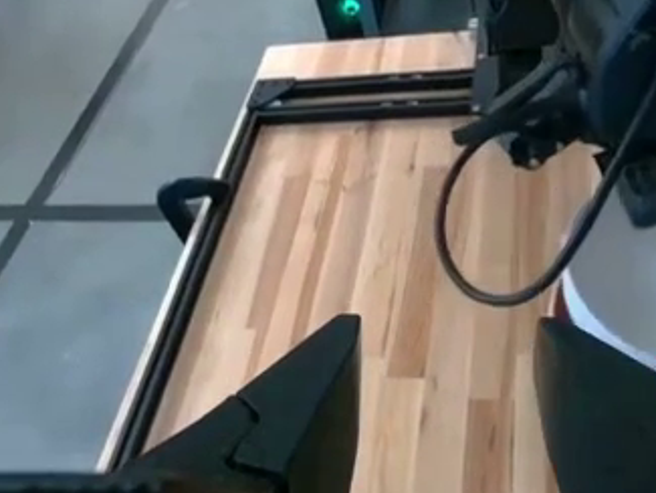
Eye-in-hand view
Query: How far from the surface at column 29, row 184 is the surface at column 372, row 415? Use meters. Tell me briefly.
Result: 2.18 meters
Query: Next, the distance between the surface at column 229, row 5 and the surface at column 295, row 31. Use meters. Tell me briefly.
Result: My estimate is 0.44 meters.
Query: Tell me: the surface at column 509, row 63 or the surface at column 295, row 31, which is nearer the camera? Tell me briefly.
Result: Closer: the surface at column 509, row 63
Query: Please compute the straight-line distance between the surface at column 202, row 150 and the surface at column 509, row 63. Use meters. Tell me briefly.
Result: It comes to 1.70 meters.
Query: the camera and the surface at column 229, row 5 less than 1 meter apart? Answer yes or no.
Result: no
Query: From where this photo was taken, how far away is the surface at column 29, row 184? Use meters. Tell me briefly.
Result: Looks like 2.47 meters.
Query: In this picture, how far from the camera is the surface at column 372, row 415? Use meters. Tell me briefly.
Result: 0.63 meters.
Query: Need depth of the surface at column 386, row 255 from the camera. Use meters. Tell me briefly.
Result: Depth: 0.75 meters.
